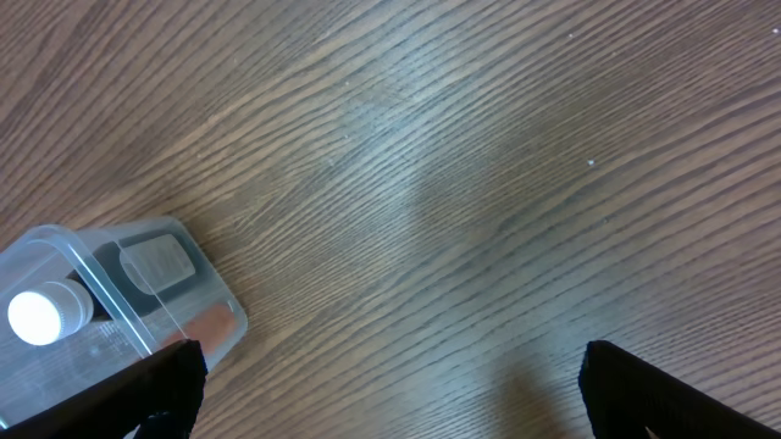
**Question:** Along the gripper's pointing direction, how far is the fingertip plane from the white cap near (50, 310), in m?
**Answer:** approx. 0.088 m

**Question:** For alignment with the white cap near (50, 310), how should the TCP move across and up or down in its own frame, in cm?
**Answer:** left: 17.1 cm, then down: 5.4 cm

